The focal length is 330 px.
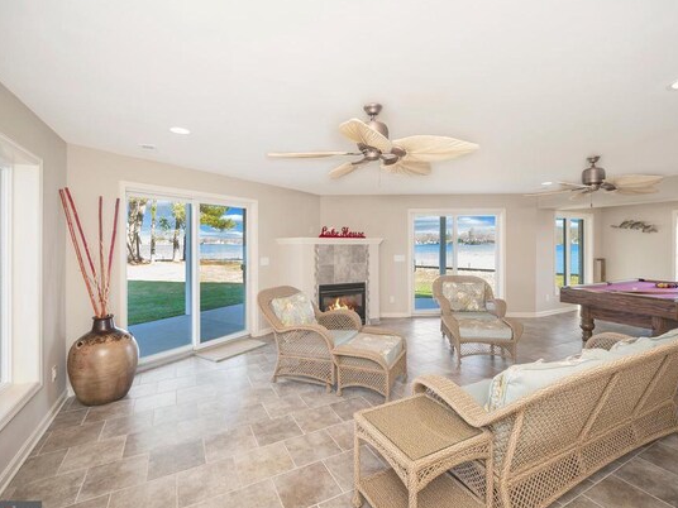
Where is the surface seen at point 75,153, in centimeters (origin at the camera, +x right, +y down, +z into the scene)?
(-256, -98, 340)

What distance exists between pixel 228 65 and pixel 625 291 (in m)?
5.46

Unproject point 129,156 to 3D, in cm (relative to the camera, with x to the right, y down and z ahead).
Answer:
(-227, -107, 378)

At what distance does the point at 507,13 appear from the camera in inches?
54.7

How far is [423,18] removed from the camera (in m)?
1.44

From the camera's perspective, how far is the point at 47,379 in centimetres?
282

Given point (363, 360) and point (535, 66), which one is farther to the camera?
point (363, 360)

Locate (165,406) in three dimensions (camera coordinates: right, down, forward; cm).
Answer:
(-154, 137, 301)

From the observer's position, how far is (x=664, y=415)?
2133mm

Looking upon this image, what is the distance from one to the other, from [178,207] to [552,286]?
6.92m

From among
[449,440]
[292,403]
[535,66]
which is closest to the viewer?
[449,440]

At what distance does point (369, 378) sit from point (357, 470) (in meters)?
1.34

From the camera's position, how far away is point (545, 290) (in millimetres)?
6348

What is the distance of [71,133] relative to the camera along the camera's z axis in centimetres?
306

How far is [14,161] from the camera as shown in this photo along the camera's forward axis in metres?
2.62

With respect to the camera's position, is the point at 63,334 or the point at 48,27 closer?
the point at 48,27

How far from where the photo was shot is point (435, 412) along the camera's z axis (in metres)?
1.76

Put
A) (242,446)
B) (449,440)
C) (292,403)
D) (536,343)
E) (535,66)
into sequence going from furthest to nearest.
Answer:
(536,343)
(292,403)
(242,446)
(535,66)
(449,440)

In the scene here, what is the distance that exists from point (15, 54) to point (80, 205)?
6.10 ft

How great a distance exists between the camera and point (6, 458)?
6.98 feet

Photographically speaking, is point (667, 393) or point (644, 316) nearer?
point (667, 393)

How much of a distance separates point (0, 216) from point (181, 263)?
7.73 ft

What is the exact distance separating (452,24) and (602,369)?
175cm
